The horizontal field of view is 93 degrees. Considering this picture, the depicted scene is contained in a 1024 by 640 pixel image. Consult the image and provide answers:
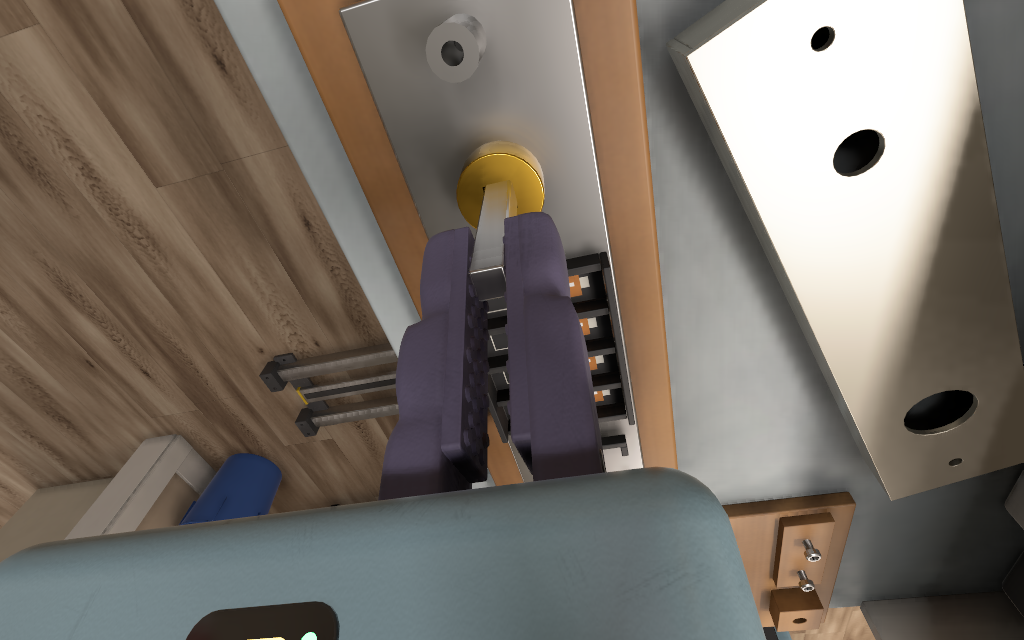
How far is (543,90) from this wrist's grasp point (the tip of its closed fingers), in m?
0.05

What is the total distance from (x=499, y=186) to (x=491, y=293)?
4.5cm

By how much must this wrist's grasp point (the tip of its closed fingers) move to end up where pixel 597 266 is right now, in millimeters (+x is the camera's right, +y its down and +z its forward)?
(29, 1, 44)

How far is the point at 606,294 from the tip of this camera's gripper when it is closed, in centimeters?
6.5

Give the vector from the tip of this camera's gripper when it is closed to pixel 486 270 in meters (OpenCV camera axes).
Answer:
(-0.005, 0.008, -0.016)

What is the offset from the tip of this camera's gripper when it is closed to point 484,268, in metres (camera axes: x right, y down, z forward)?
(-0.005, 0.008, -0.015)

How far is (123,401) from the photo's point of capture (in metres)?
1.55

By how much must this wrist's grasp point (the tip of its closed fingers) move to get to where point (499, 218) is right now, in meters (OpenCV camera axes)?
(-0.002, -0.007, 0.003)

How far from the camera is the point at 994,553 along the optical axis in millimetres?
346

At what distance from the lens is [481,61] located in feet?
0.44

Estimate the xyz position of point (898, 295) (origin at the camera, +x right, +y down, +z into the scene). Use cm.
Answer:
(15.0, -1.0, 19.0)

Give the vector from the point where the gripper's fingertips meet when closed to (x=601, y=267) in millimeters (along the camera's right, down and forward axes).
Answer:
(30, 1, 44)

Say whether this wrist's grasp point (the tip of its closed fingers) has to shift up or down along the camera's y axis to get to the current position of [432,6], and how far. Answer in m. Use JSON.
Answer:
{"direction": "up", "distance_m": 0.062}

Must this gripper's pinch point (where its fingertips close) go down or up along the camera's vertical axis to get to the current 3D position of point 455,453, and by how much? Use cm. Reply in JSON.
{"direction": "down", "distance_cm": 4.0}

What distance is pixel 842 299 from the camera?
0.629 feet

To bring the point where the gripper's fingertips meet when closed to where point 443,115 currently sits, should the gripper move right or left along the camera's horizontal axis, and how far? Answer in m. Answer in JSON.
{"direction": "left", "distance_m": 0.019}

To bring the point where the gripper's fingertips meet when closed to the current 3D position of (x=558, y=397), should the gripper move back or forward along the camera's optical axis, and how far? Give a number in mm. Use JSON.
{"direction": "back", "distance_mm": 39}

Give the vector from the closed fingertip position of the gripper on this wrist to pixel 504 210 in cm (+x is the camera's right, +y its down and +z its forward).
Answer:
(-0.1, -0.9, 0.6)
